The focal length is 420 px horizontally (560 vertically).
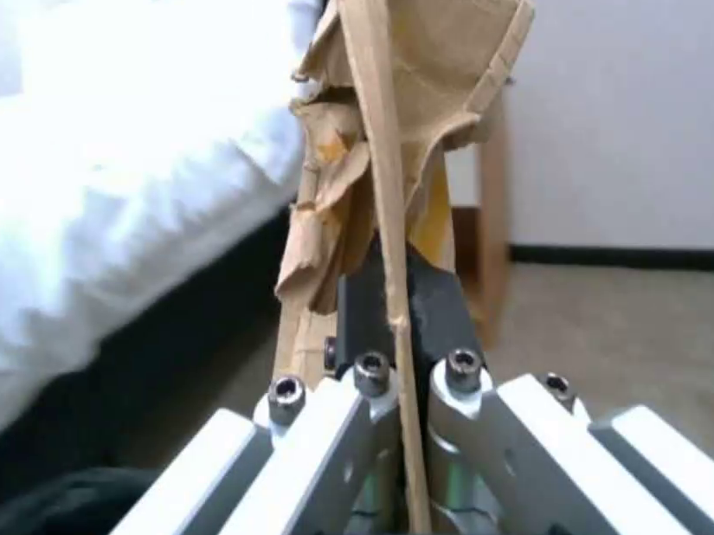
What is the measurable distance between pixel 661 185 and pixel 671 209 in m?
0.057

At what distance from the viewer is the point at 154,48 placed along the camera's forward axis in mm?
1398

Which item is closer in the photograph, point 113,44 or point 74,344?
point 74,344

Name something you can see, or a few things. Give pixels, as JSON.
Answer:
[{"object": "bag", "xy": [403, 89]}]

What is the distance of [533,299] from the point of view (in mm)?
1163

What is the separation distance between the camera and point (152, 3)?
1488 millimetres

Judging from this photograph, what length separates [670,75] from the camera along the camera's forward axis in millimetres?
1037

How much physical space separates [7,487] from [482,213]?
90.8cm

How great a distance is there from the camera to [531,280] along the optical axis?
1.250 metres

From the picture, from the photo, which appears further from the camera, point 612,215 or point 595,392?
point 612,215

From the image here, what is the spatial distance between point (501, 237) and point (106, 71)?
143.6cm

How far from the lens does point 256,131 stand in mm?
849

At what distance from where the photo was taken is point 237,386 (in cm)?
109.0

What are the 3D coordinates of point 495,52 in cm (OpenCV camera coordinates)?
(4.9, -5.7, 14.7)

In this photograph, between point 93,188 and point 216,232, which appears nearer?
point 93,188

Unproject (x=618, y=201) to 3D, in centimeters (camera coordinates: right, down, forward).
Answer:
(72.2, -13.7, 116.2)

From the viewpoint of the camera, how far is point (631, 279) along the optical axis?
115.9 centimetres

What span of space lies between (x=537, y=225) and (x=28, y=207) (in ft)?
4.008
